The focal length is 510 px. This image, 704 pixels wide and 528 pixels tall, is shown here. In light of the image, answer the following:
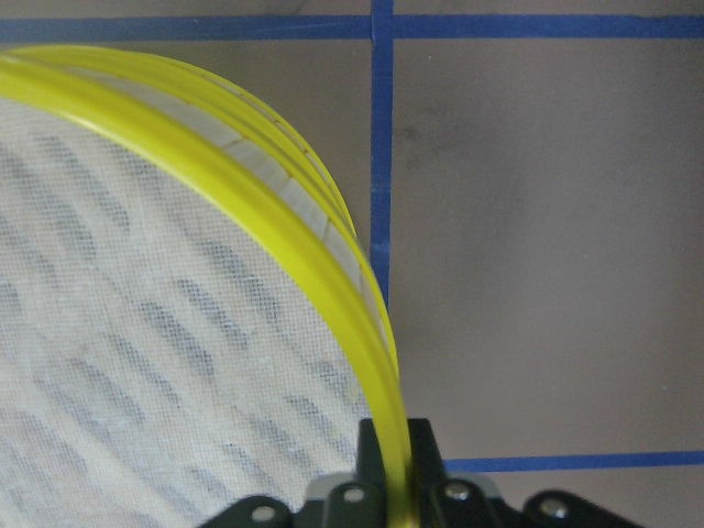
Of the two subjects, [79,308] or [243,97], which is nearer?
[79,308]

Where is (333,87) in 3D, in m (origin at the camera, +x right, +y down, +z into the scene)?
(-0.012, -0.081, 0.237)

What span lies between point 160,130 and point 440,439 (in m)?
0.247

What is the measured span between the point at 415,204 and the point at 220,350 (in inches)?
5.10

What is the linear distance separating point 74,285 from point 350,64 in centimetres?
15.0

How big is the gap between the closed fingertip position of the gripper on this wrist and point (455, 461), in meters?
0.161

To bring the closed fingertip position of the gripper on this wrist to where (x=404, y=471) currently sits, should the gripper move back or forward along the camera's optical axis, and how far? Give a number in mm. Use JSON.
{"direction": "back", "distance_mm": 31}

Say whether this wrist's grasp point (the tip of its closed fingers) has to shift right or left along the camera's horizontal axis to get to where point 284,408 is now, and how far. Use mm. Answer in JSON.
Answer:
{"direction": "left", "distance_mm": 36}

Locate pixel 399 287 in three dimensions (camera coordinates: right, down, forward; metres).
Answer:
(0.022, 0.014, 0.268)

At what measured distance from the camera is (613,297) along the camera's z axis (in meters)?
0.274

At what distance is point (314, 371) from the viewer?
0.540ft

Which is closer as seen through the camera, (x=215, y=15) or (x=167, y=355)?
(x=167, y=355)

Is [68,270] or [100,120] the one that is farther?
[68,270]

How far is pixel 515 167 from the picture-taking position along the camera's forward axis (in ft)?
0.824

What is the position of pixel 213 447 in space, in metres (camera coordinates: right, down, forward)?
(-0.049, 0.063, 0.173)

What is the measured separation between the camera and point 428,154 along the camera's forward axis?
248 millimetres

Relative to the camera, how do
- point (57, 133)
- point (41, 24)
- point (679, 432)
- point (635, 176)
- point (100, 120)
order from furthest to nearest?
point (679, 432) > point (635, 176) > point (41, 24) > point (57, 133) > point (100, 120)

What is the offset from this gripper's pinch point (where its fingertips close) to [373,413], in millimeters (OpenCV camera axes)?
(-7, -22, -31)

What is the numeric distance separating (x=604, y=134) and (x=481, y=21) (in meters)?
0.082

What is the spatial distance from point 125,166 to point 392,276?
15.0cm

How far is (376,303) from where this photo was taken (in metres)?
0.156

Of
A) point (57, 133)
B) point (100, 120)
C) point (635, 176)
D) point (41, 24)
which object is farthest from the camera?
point (635, 176)

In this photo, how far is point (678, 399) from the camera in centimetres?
29.5

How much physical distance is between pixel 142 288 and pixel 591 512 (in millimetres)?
135

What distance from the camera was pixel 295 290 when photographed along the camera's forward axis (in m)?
0.156

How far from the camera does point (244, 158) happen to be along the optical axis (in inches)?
5.13

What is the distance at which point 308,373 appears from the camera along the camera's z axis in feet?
0.541
